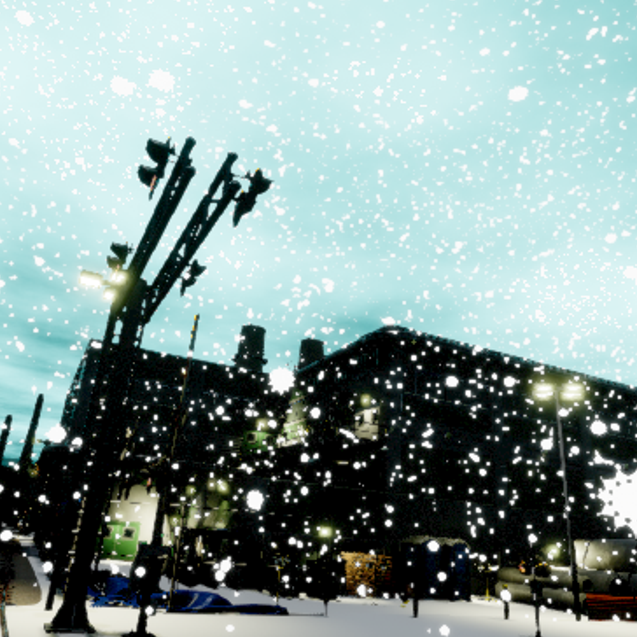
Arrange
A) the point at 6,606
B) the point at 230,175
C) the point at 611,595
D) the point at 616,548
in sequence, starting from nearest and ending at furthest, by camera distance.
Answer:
1. the point at 230,175
2. the point at 6,606
3. the point at 611,595
4. the point at 616,548

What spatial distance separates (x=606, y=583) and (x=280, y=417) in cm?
2586

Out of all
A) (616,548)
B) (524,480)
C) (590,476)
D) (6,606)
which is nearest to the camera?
(6,606)

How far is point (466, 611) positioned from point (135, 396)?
1095 inches

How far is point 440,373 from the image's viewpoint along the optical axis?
117 ft

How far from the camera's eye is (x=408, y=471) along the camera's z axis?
32472 millimetres

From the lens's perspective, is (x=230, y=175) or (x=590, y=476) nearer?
(x=230, y=175)

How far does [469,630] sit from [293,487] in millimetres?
12723

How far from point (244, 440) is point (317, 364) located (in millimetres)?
10415

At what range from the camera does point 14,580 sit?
20858 millimetres

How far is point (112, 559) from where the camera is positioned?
3828cm

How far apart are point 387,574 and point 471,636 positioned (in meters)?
12.2

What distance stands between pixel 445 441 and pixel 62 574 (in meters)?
25.2

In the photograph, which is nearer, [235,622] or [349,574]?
[235,622]

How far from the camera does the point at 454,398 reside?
1410 inches

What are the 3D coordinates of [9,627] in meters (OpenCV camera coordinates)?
(-6.99, 7.01, 12.53)

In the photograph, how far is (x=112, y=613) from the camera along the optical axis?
15551 mm

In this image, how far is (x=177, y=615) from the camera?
1621 cm

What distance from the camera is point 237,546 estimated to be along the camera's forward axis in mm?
26645

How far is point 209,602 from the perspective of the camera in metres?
18.2

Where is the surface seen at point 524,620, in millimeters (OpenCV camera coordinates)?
(7950, 11764, 21949)

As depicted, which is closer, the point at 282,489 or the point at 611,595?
the point at 611,595

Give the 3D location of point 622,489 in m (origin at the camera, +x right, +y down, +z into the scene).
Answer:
(0.87, 0.49, 1.62)
